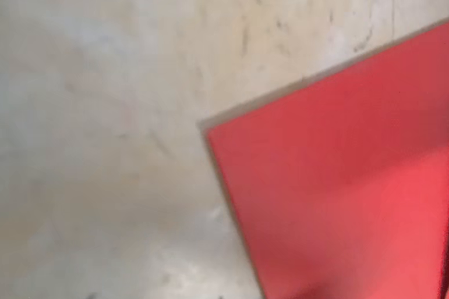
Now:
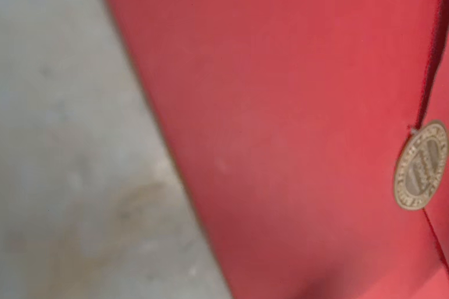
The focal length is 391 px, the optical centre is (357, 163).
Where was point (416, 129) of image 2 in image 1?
out of view
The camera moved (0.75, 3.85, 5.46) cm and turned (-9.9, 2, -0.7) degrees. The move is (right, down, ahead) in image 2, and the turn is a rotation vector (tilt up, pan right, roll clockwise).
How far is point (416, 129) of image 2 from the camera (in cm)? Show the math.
Same point in image 1: out of view, so can't triangulate
Depth ≈ 10.1 cm
